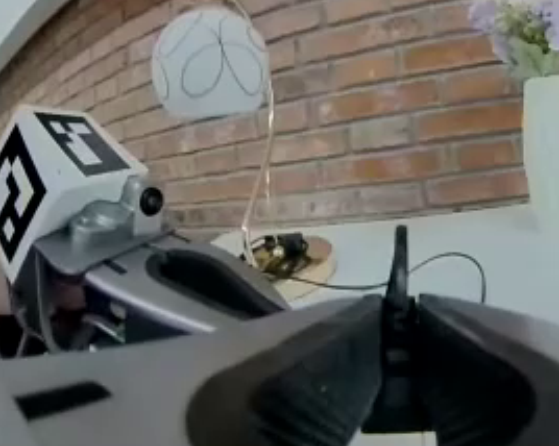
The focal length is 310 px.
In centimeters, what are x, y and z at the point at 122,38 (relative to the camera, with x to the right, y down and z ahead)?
(-45.0, -44.9, 76.9)

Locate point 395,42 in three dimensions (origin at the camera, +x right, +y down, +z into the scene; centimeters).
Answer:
(17.8, -29.8, 44.1)

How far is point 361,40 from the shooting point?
46.9cm

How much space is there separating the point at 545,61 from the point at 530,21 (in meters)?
0.06

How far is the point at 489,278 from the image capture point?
1.011 feet

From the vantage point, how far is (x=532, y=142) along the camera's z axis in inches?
11.52

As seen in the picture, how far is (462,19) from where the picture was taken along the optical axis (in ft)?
1.21

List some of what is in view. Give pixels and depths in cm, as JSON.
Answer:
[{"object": "plug", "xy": [397, 307], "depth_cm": 11.3}]

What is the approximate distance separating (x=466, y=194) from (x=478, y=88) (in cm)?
19.0

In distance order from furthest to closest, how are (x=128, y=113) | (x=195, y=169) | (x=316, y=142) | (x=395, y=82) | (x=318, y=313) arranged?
1. (x=128, y=113)
2. (x=195, y=169)
3. (x=316, y=142)
4. (x=395, y=82)
5. (x=318, y=313)

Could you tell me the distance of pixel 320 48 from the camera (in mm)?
513

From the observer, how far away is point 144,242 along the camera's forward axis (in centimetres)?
20.5

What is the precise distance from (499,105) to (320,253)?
0.37 m

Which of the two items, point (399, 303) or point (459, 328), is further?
point (399, 303)

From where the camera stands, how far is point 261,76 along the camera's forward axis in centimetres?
33.1

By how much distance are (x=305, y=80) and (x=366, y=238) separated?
30.9 centimetres

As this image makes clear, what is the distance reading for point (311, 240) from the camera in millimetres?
512

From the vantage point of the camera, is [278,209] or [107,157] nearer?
[107,157]
